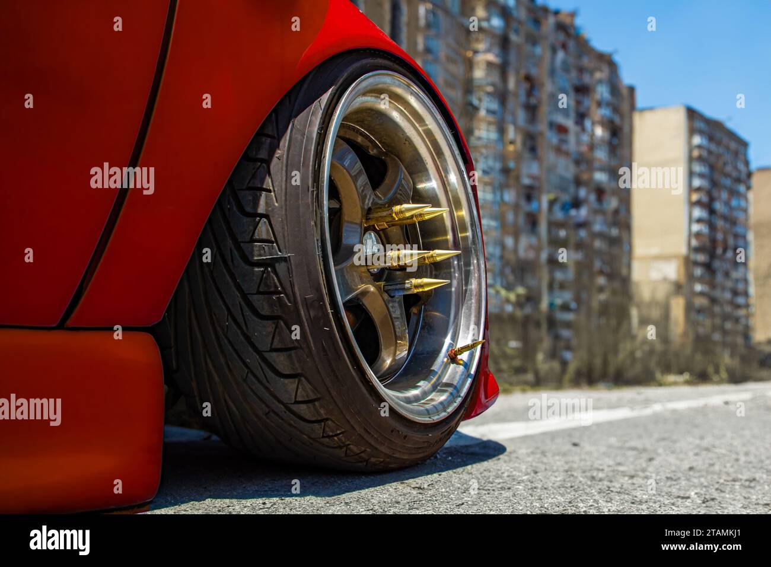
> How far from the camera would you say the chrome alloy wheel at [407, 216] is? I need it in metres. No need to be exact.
1.4
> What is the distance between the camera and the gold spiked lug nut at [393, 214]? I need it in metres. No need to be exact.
1.4
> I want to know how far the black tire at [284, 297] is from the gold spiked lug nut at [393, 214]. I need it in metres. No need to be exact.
0.3
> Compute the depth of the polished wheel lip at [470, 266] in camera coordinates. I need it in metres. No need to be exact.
1.4
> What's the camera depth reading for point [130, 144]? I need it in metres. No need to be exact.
1.1
